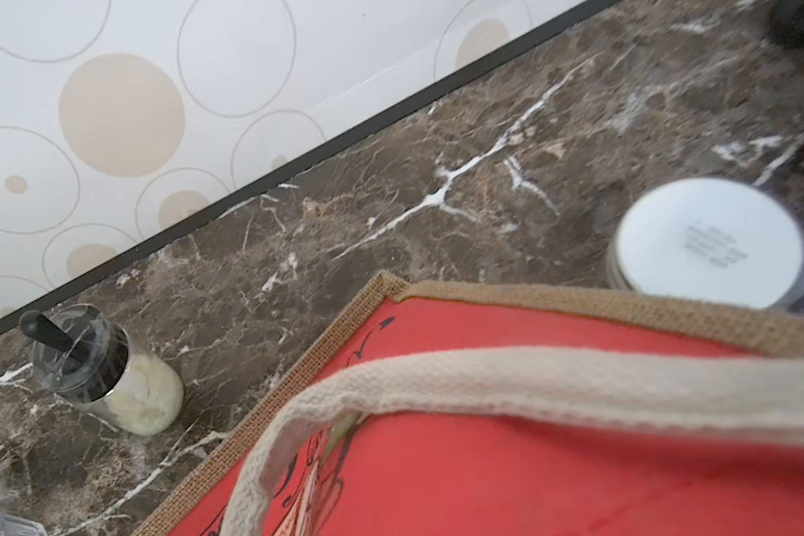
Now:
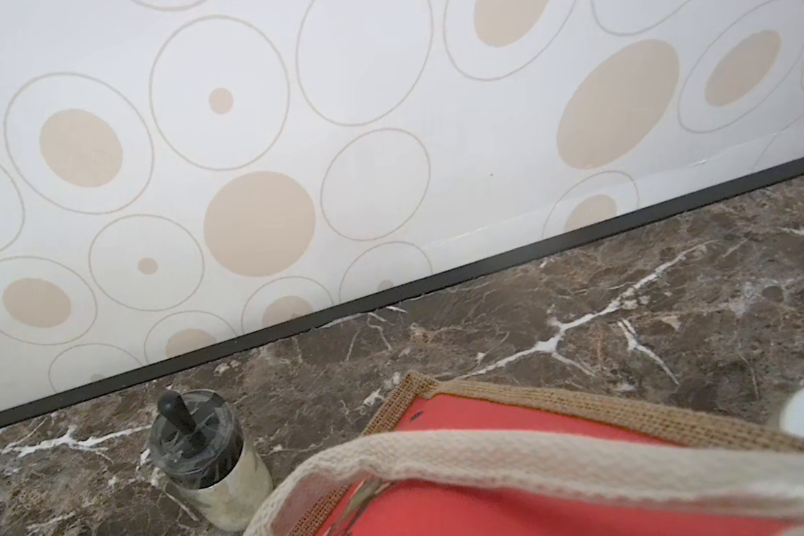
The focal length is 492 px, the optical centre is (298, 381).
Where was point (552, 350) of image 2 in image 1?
[440, 202]
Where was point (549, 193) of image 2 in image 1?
[431, 27]
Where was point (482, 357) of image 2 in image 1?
[373, 221]
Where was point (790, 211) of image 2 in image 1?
[681, 4]
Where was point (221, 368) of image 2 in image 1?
[122, 279]
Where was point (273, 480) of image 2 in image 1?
[184, 384]
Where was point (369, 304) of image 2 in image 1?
[263, 185]
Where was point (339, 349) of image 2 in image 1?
[234, 239]
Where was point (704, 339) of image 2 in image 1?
[586, 164]
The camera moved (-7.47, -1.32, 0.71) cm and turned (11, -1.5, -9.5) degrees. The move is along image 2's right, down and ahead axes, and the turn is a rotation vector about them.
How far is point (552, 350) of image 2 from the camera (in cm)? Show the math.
In image 1: (440, 202)
Lens distortion: small, but non-square pixels can throw off triangulation
Depth by eye ≈ 43.4 cm
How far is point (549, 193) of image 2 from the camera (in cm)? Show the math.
In image 1: (431, 27)
Lens distortion: small, but non-square pixels can throw off triangulation
Depth by eye ≈ 49.4 cm
